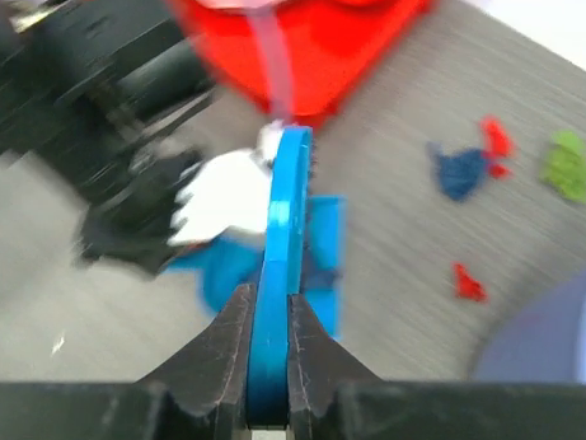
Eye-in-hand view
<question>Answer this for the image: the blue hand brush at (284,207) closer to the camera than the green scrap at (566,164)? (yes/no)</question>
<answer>yes</answer>
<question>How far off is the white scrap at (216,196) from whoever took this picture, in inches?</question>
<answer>roughly 12.6 inches</answer>
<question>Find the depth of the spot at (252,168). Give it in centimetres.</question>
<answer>roughly 32.1 centimetres</answer>
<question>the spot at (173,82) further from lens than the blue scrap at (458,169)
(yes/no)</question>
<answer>no</answer>
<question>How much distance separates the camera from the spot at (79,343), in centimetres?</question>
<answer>roughly 48.7 centimetres</answer>
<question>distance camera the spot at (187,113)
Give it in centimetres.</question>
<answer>roughly 29.3 centimetres</answer>
